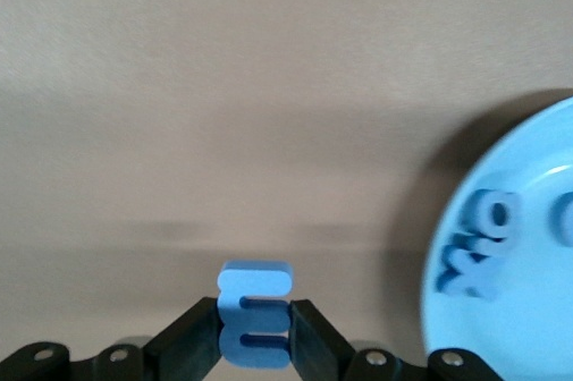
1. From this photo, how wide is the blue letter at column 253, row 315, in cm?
2.3
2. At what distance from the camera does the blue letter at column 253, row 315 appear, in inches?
5.7
